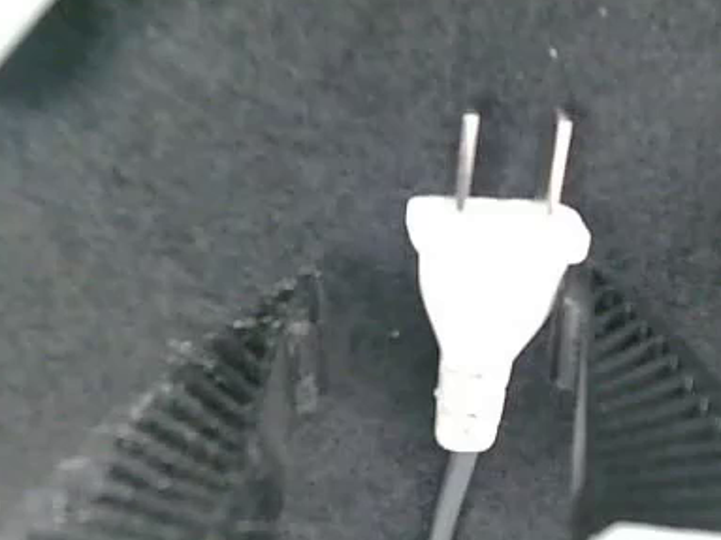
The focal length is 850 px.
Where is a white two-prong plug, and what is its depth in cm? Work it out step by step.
Pixel: (496, 256)
Opposite edges: (421, 288), (565, 269)
Size in pixels = √((565 − 421)² + (288 − 269)²) = 145 px
Physical size ≈ 2.0 cm
Depth = focal length × physical size / size in pixels = 850 × 2.0 / 145 = 11.7 cm
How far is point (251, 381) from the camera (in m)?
0.104
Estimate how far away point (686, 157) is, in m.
0.123
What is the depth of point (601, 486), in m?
0.089
